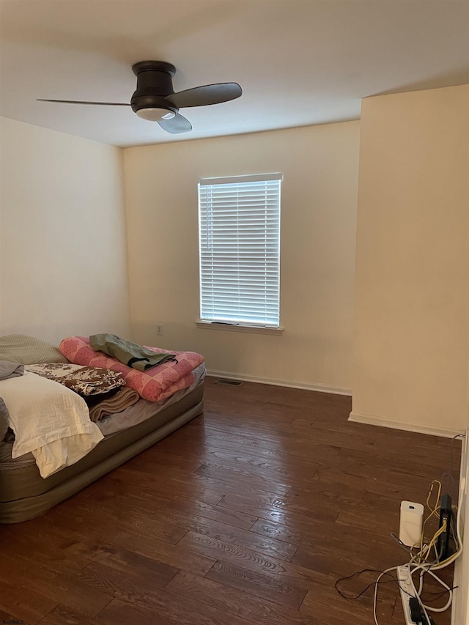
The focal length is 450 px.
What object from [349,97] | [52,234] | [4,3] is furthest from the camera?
[52,234]

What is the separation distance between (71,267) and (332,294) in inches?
98.2

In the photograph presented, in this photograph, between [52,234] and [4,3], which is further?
[52,234]

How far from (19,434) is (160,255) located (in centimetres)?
297

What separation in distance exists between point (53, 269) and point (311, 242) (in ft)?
7.84

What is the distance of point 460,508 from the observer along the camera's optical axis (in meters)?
2.04

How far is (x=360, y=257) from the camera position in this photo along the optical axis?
11.3 ft

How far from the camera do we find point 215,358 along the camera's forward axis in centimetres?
479

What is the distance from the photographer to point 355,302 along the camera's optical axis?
3490 mm

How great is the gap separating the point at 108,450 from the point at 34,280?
1939 millimetres

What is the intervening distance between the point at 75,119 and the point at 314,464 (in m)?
3.23

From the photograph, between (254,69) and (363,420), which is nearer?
(254,69)

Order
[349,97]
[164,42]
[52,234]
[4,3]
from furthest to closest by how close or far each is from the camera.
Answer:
[52,234]
[349,97]
[164,42]
[4,3]

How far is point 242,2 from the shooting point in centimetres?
194

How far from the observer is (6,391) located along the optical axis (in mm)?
2365

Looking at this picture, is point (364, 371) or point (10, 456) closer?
point (10, 456)

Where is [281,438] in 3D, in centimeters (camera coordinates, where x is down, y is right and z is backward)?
(92, 34, -328)

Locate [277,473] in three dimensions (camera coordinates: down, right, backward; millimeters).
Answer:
(1000, 266, -2791)

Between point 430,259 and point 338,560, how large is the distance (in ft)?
6.95

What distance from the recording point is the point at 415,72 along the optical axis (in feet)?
9.09

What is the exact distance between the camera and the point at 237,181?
439 cm

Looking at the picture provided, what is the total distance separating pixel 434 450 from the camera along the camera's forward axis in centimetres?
308

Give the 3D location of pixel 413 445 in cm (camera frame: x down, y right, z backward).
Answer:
(94, 126, -316)
